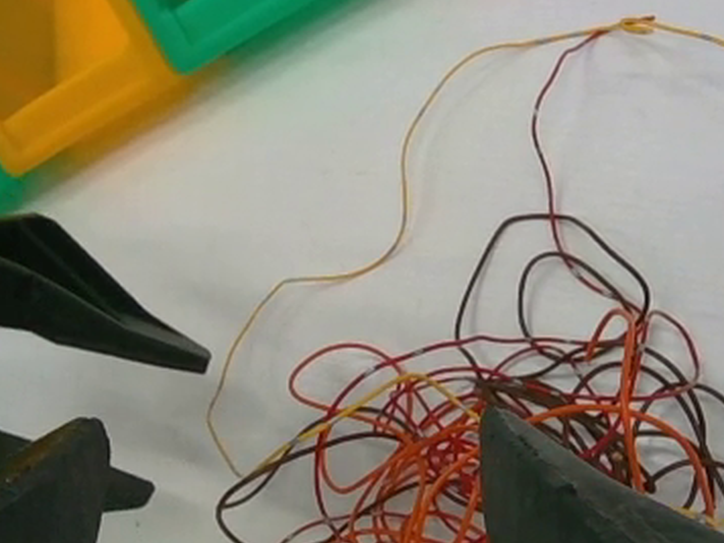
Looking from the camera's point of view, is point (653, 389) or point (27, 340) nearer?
point (653, 389)

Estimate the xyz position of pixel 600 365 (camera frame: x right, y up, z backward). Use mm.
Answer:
(83, -33, -282)

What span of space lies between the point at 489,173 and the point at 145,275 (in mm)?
183

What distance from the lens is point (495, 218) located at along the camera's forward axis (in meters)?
0.325

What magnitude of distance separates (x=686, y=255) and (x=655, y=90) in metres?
0.068

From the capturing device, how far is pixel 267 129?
0.402 metres

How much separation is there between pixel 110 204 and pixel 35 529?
35.2 centimetres

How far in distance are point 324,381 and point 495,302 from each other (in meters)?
0.078

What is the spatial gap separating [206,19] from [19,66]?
0.154m

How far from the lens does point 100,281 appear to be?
27.7 centimetres

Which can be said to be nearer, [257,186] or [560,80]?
[560,80]

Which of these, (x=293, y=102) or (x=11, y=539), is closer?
(x=11, y=539)

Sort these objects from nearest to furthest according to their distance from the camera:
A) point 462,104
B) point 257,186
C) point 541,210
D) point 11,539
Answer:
point 11,539
point 541,210
point 462,104
point 257,186

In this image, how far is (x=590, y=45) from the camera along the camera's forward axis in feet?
1.093

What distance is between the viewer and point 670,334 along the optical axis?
277 millimetres

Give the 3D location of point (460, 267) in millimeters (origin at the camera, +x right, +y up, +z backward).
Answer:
(39, 1, -324)

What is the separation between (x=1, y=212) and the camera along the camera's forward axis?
19.08 inches

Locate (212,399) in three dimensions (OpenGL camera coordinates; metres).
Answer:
(-0.068, -0.058, -0.358)

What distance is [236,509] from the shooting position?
0.332 meters

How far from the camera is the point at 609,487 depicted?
0.104 m

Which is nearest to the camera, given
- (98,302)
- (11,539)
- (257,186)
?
(11,539)

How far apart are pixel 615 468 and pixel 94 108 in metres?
0.311

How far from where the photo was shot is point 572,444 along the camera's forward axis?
271 mm
